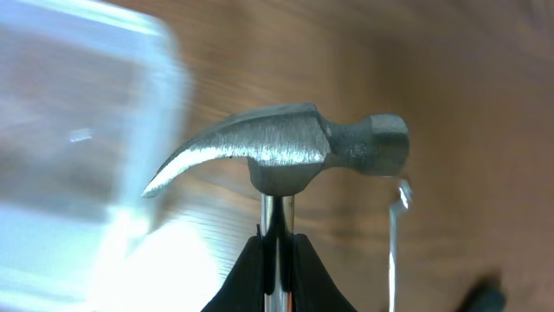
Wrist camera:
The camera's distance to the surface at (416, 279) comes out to 11.0in.
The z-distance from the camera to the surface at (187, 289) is 10.8in.
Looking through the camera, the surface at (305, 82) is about 10.5in away.
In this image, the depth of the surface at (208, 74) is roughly 10.4in.
